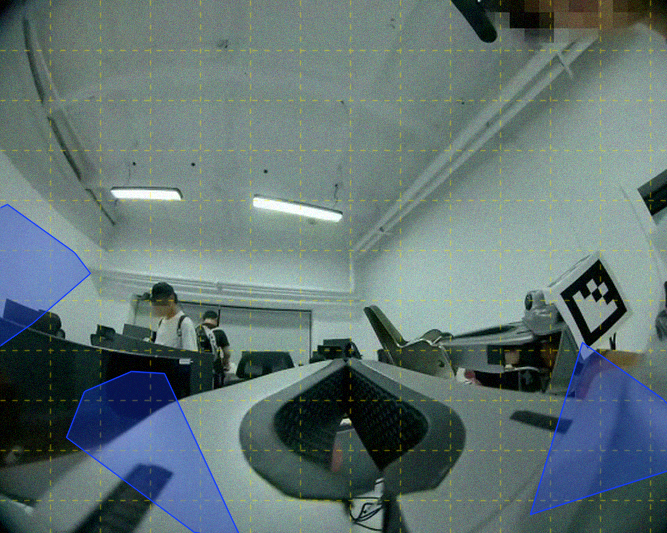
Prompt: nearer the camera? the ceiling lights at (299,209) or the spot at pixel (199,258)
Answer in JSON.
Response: {"value": "ceiling lights at (299,209)"}

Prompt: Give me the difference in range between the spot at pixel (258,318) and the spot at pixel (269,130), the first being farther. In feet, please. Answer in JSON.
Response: {"value_ft": 5}

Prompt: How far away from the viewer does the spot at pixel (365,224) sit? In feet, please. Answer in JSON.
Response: {"value_ft": 11}

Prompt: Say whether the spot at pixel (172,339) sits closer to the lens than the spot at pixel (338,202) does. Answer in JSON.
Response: {"value": true}

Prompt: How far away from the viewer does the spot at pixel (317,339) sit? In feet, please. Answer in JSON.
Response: {"value_ft": 11}

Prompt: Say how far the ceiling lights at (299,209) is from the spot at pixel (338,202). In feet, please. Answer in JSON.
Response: {"value_ft": 3}

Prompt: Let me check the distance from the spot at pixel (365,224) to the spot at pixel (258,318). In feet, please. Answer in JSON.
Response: {"value_ft": 9}

